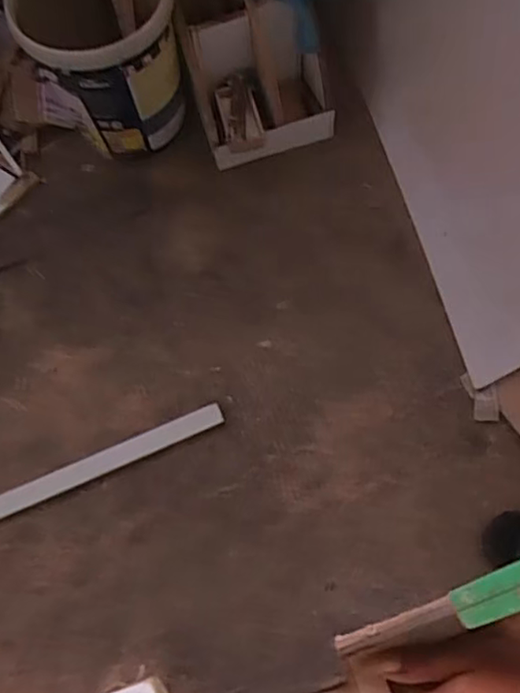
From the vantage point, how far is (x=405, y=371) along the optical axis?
1.270m

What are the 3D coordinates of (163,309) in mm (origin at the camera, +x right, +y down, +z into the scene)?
(-206, -80, 1351)

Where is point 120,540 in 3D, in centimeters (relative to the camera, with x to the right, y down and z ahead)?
(-26.1, 36.5, 119.9)

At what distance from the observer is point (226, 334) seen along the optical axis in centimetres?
132.5

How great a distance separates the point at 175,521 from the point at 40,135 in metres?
0.903

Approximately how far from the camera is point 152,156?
140.2 cm

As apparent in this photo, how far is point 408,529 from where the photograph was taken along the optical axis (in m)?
1.181

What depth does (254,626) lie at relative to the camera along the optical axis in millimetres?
1145

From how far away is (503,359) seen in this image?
1.161m

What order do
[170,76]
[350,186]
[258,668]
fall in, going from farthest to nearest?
1. [350,186]
2. [170,76]
3. [258,668]

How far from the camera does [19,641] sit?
114.7 centimetres

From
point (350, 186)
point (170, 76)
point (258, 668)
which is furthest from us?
point (350, 186)

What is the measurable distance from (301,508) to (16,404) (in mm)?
603

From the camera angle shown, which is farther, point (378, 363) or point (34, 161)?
point (34, 161)

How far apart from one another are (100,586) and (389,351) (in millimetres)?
718

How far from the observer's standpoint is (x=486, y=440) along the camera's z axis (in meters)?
1.215

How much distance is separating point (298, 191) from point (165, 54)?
16.42 inches

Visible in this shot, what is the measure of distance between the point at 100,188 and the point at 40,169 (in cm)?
14.3

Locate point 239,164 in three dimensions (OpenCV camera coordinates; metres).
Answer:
(-0.047, -0.416, 1.432)

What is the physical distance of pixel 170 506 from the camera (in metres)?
1.215

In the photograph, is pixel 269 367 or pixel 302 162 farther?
pixel 302 162

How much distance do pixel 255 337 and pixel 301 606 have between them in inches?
20.91

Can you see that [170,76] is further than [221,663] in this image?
Yes
